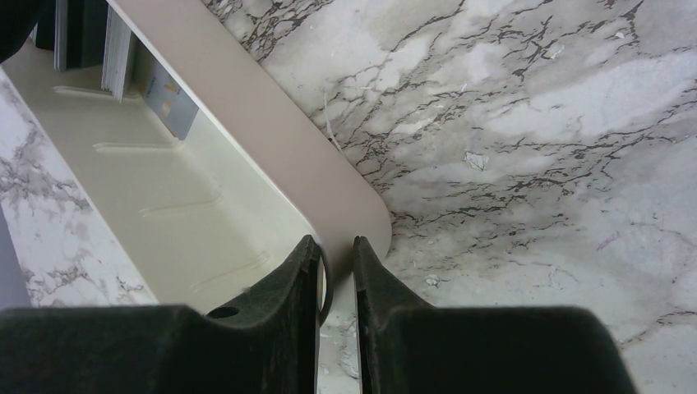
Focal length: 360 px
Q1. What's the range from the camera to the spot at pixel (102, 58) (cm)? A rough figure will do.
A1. 26

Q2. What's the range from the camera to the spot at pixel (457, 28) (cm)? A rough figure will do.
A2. 17

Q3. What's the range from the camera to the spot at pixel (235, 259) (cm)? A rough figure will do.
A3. 22

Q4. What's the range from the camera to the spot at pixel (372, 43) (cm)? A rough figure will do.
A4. 19

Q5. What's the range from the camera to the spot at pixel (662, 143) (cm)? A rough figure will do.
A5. 14

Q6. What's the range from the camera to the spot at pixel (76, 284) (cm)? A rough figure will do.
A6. 41

